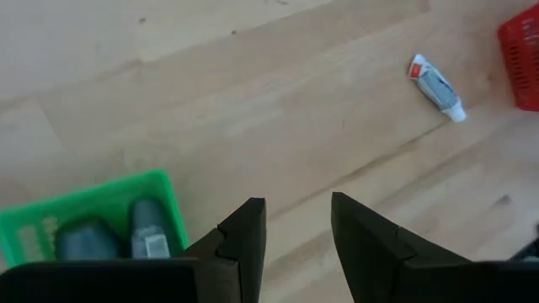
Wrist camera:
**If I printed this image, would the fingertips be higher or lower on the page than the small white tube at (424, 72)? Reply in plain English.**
The fingertips are lower in the image.

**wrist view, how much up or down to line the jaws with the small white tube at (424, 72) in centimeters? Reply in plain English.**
In the wrist view, the vertical jog that puts the tool tip in line with the small white tube at (424, 72) is 3.6 cm up.

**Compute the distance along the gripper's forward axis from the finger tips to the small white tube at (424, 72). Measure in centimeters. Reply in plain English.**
The forward distance from the fingertips along the approach axis to the small white tube at (424, 72) is 24.7 cm.

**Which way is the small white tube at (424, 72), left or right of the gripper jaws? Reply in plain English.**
To line up with the small white tube at (424, 72), the gripper must shift right.

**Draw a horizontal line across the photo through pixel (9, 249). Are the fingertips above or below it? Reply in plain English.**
In the photo, the fingertips are above pixel (9, 249).

